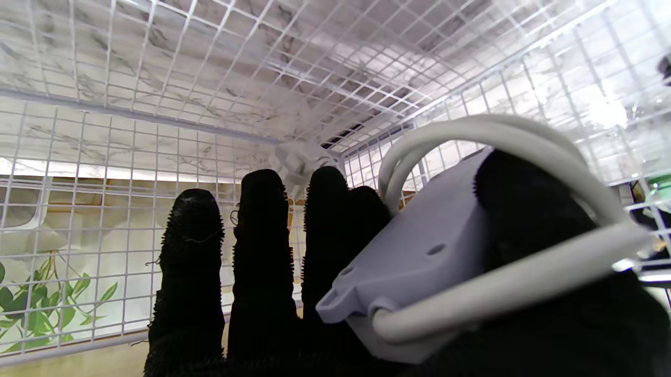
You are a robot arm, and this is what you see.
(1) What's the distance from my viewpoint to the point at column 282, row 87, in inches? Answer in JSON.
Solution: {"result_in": 8.7}
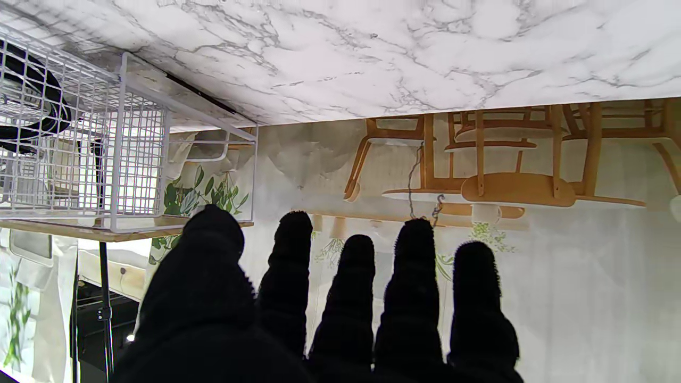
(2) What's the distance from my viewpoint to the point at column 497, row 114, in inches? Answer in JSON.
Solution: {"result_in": 22.6}
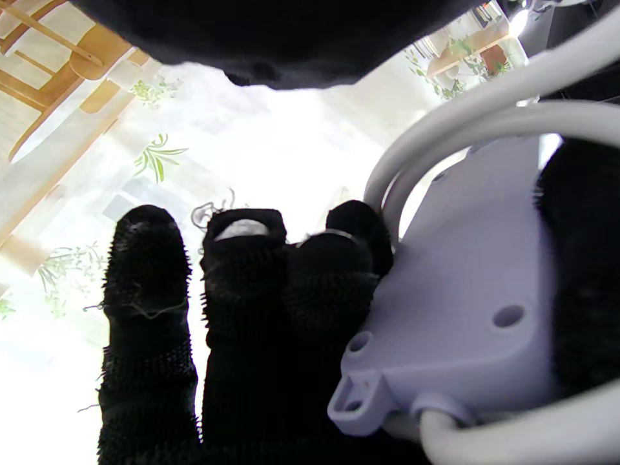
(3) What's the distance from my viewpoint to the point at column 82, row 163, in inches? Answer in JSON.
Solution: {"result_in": 20.4}
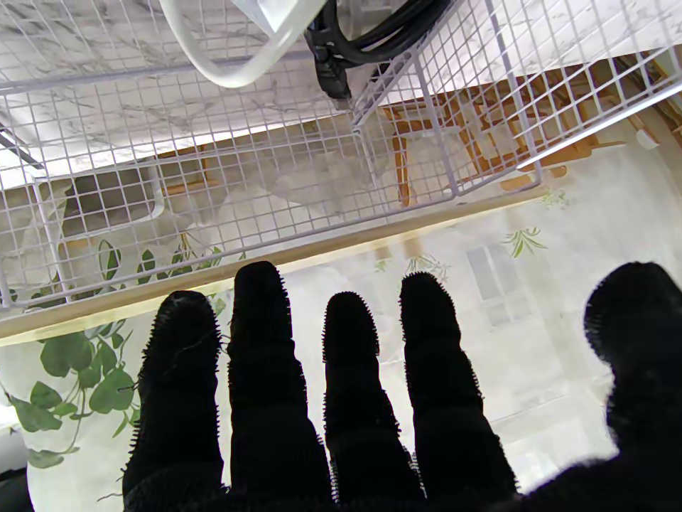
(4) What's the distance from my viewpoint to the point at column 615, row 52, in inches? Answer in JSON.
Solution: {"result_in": 20.7}
